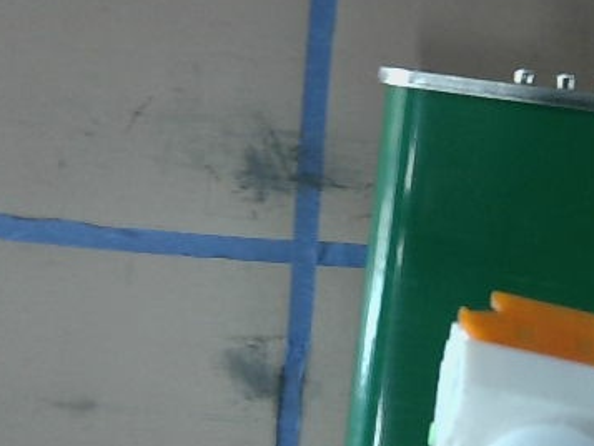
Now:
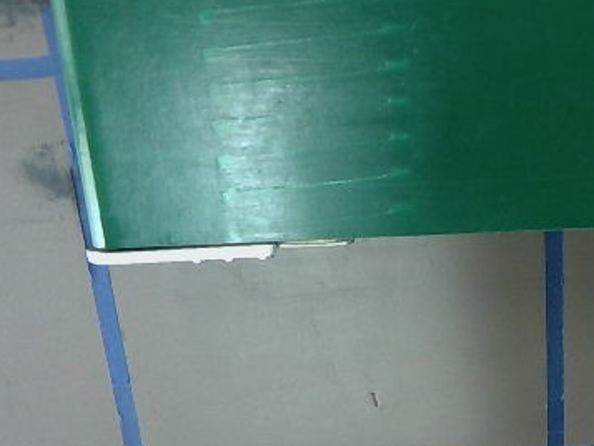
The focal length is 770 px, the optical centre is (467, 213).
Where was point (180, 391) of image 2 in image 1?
out of view
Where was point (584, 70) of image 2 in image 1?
out of view
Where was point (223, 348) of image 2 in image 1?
out of view
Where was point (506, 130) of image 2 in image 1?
out of view
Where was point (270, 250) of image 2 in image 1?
out of view
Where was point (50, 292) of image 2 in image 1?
out of view
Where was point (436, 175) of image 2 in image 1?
out of view
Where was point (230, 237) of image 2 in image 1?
out of view
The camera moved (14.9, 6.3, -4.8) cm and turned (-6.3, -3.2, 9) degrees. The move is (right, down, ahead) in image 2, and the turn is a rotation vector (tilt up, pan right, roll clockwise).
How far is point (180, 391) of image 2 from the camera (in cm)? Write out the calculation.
In image 1: out of view, so can't triangulate
Depth by eye ≈ 42.9 cm
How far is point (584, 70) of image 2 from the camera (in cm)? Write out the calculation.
In image 1: out of view, so can't triangulate
Depth by eye ≈ 32.3 cm
